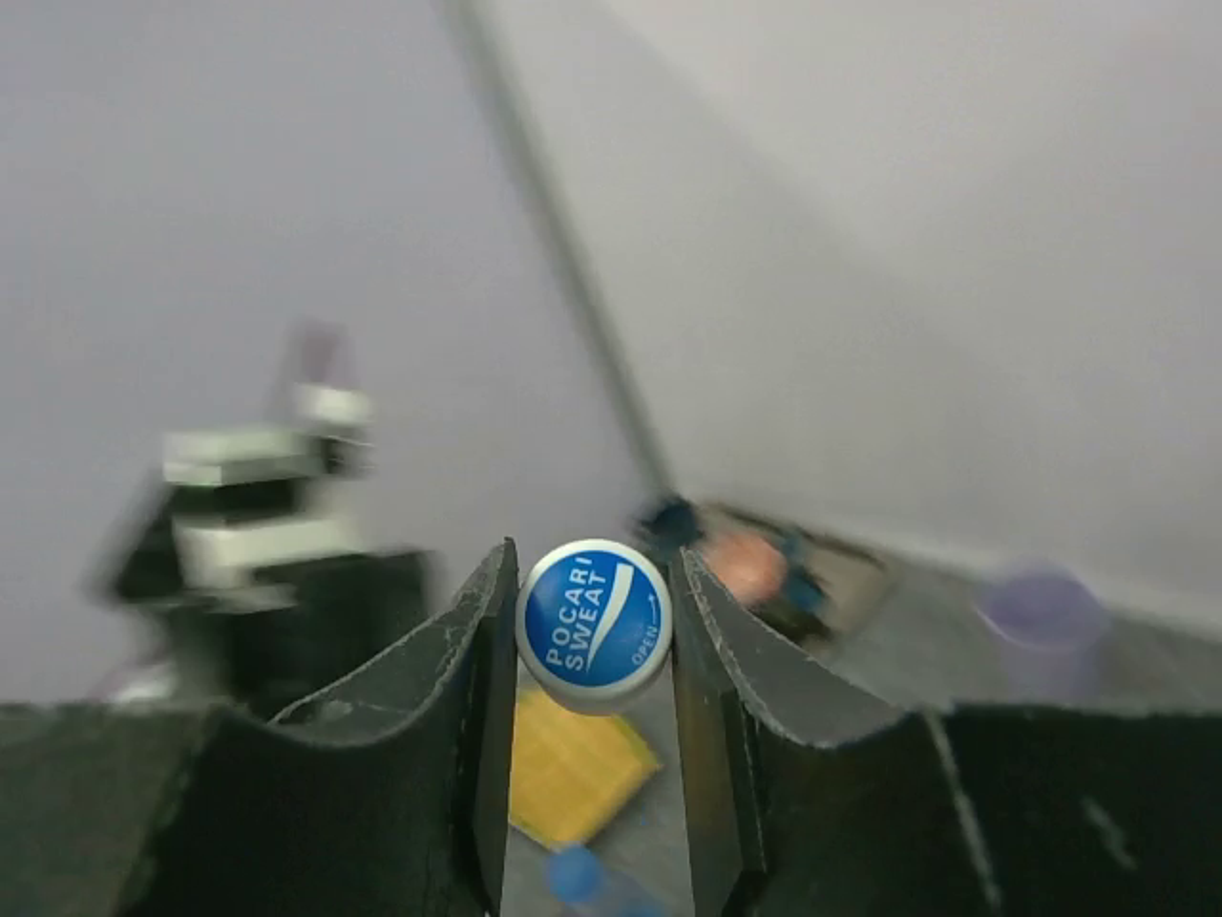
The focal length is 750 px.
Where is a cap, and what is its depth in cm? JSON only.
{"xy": [592, 600], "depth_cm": 11.8}
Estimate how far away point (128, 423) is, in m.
0.704
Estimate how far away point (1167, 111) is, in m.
0.506
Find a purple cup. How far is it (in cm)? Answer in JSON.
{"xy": [1051, 625], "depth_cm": 64.9}
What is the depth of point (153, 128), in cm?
68.9
